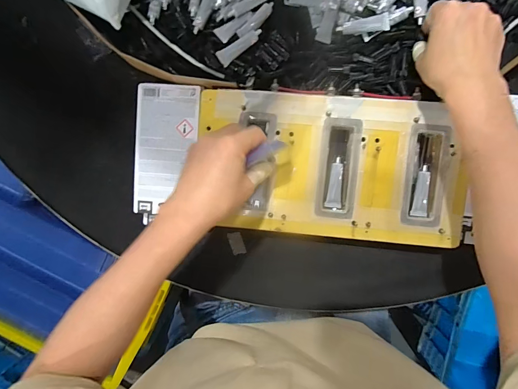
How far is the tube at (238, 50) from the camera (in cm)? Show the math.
Endpoints: (217, 58), (261, 31)
Real size ~ 6.1 cm
Size in the image = sqrt((261 - 217)**2 + (58 - 31)**2) = 52 px
Focal length ~ 320 px
Distance = focal length * real size / size in the image = 320 * 6.1 / 52 = 37.5 cm
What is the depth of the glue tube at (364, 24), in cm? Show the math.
Endpoints: (340, 30), (389, 18)
Real size ~ 6.0 cm
Size in the image = sqrt((389 - 340)**2 + (30 - 18)**2) = 50 px
Distance = focal length * real size / size in the image = 320 * 6.0 / 50 = 38.4 cm
